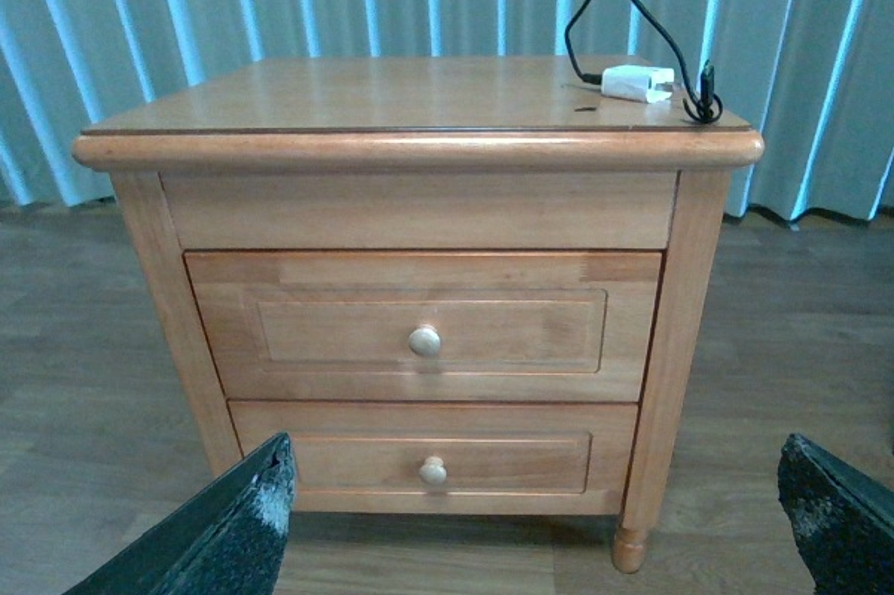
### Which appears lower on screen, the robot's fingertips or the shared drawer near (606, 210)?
The robot's fingertips

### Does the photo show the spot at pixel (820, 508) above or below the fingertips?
Below

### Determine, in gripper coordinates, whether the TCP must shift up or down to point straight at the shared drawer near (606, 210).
Down

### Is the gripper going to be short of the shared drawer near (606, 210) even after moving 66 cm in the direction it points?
Nope

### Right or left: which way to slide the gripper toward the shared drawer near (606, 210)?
right

